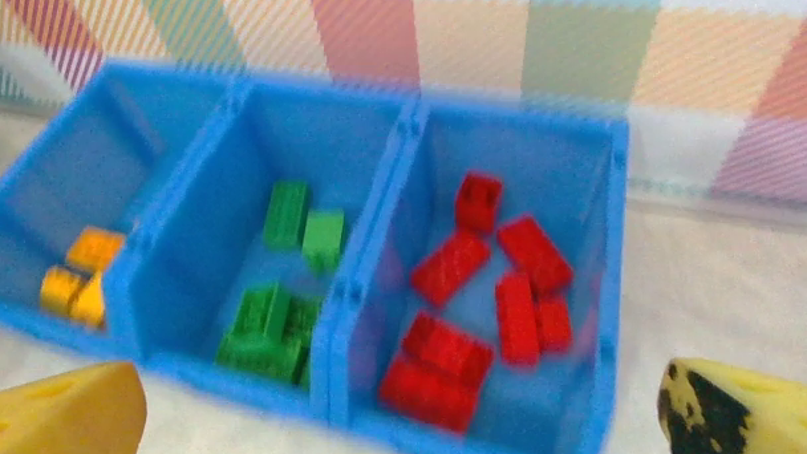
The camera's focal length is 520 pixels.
### Work out how far left or right the green lego near (290, 195) is from the claw.
A) right 9.7 cm
B) left 9.7 cm
B) left 9.7 cm

### Ignoring left-right and up-down, how far ahead of the fingers along the approach axis is the green lego near (290, 195)?
A) 35.9 cm
B) 55.0 cm
A) 35.9 cm

